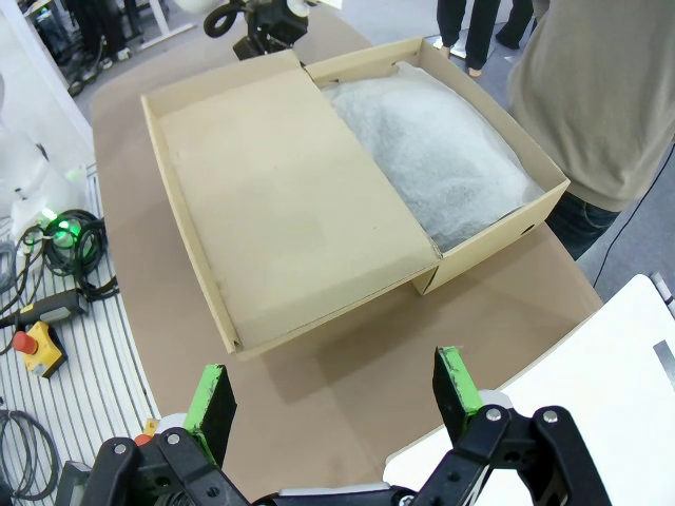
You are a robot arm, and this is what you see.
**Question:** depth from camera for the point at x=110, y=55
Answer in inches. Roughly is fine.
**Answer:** 86 inches.

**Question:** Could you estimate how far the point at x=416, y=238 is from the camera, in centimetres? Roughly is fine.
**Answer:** 39 centimetres.

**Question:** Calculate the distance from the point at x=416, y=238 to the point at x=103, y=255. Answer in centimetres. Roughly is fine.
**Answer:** 64 centimetres.

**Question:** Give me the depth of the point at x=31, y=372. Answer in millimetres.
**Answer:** 570 millimetres.

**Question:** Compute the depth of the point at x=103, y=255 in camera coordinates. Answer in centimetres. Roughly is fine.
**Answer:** 69 centimetres.

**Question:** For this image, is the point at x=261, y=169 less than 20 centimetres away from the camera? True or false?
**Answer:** False.

